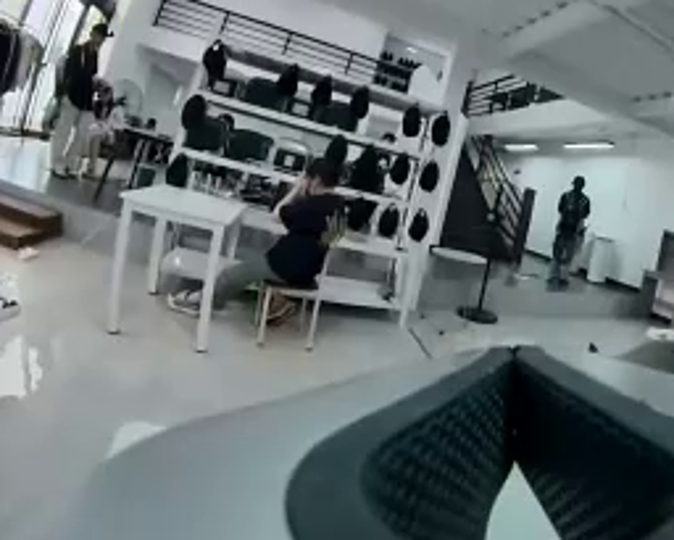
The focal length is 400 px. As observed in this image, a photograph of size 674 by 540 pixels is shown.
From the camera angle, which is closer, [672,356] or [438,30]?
[672,356]

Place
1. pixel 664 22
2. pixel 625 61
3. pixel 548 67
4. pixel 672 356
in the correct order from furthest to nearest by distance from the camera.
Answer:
pixel 548 67
pixel 625 61
pixel 664 22
pixel 672 356

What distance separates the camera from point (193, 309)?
2.885 m

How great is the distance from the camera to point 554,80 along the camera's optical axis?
345.4cm

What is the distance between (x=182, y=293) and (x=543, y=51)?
12.672 feet

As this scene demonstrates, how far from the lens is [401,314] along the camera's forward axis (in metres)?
3.485

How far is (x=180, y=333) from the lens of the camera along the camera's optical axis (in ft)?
8.383

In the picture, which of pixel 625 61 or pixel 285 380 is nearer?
pixel 285 380

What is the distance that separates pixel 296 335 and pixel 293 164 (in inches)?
50.85

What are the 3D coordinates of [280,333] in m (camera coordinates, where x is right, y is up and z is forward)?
(-0.380, -0.420, 2.902)

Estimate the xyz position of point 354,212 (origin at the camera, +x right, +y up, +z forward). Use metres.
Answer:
(0.121, 0.440, 3.161)

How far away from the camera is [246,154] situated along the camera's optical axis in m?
3.138

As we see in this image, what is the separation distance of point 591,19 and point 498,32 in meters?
1.254

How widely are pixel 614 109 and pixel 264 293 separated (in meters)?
4.138

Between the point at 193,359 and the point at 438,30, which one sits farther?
the point at 438,30

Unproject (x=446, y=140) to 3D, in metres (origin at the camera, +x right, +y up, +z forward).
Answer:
(0.835, 1.030, 3.033)

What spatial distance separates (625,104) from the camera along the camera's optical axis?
3453mm

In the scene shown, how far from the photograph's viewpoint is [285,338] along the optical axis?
9.279 ft

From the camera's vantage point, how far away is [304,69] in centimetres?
285.2

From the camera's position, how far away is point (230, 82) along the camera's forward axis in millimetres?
2963

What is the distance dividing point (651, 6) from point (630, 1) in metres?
0.408

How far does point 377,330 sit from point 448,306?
1.180m

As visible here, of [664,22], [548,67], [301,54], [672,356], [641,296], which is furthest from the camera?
[301,54]
